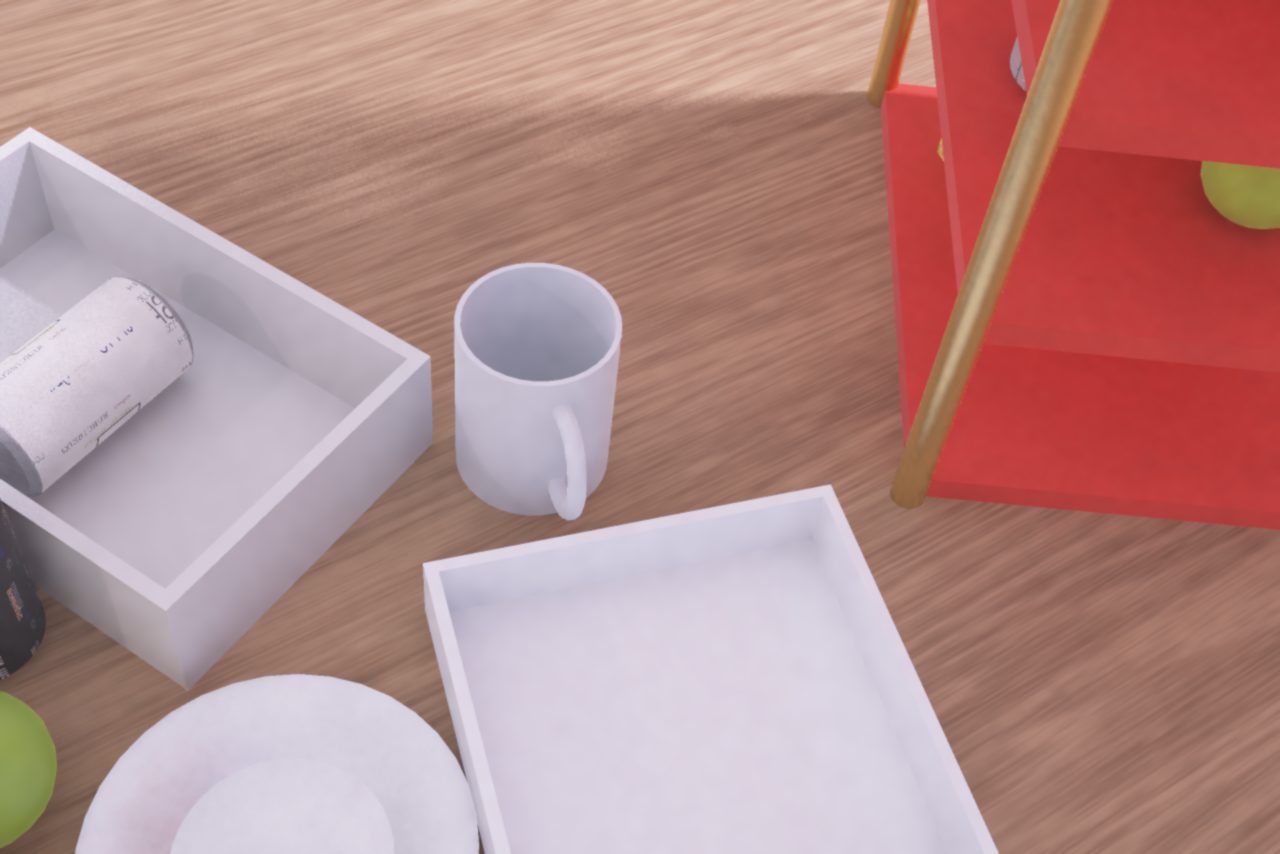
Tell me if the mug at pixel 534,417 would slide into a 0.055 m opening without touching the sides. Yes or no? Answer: No.
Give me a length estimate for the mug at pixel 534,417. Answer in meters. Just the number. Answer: 0.139
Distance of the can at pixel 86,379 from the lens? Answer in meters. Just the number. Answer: 0.833
